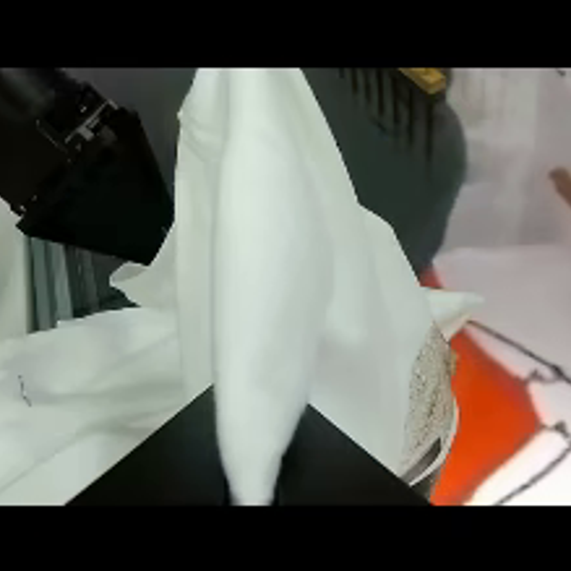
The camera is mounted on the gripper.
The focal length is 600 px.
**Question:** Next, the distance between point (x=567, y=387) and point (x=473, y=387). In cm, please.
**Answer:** 6.0 centimeters

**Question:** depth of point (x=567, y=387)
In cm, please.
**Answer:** 42.5 centimeters

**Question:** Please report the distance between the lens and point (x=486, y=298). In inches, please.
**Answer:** 19.2 inches

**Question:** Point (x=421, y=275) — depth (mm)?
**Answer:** 517 millimeters

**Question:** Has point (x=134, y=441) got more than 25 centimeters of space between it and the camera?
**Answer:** yes

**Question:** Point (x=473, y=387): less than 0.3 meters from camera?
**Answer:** no

